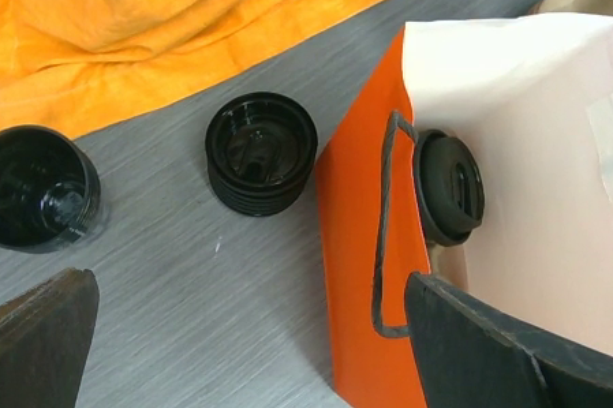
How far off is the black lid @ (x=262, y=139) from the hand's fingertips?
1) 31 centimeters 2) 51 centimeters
1) 31 centimeters
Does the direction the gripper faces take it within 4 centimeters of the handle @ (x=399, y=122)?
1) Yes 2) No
2) No
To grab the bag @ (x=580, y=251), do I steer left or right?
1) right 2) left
1) right
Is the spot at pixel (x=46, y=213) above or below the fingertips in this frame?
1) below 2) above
2) above
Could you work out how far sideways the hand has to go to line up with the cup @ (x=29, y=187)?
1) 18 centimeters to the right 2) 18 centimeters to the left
2) 18 centimeters to the left
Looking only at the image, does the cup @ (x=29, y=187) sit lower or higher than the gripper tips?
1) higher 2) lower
1) higher
